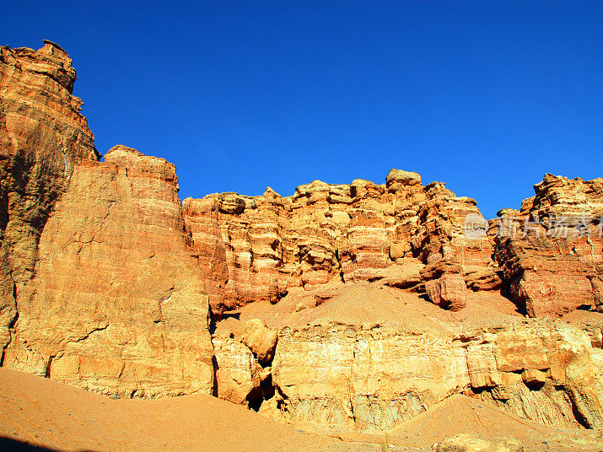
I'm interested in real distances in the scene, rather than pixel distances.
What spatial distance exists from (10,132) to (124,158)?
276 inches

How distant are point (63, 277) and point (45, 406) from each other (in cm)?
761

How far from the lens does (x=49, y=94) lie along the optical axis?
26813 mm

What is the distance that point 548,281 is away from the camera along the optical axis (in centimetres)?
3773

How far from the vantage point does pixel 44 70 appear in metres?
27.1

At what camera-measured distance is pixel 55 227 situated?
81.8 feet

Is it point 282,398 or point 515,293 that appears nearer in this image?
point 282,398

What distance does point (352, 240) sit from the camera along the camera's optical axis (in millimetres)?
49008

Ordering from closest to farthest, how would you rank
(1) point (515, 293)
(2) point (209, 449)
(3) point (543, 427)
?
(2) point (209, 449), (3) point (543, 427), (1) point (515, 293)

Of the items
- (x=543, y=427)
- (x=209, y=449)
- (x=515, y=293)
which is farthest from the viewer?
(x=515, y=293)

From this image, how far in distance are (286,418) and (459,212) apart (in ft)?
103

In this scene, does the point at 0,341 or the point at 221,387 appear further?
the point at 221,387

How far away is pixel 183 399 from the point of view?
24.0 m

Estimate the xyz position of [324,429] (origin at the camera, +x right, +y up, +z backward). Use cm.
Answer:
(123, -1091, -2594)

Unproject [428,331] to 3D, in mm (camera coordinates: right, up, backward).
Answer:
(7997, -6690, -30431)

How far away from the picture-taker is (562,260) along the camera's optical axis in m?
39.2

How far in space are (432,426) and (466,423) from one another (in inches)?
72.8

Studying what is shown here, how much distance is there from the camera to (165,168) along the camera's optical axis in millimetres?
31672

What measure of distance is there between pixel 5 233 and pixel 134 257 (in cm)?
624

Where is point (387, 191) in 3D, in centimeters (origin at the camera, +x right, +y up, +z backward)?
(1062, 431, -5953)

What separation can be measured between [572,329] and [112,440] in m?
25.2

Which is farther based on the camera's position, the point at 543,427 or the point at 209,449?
the point at 543,427

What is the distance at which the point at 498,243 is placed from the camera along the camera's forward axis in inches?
1824
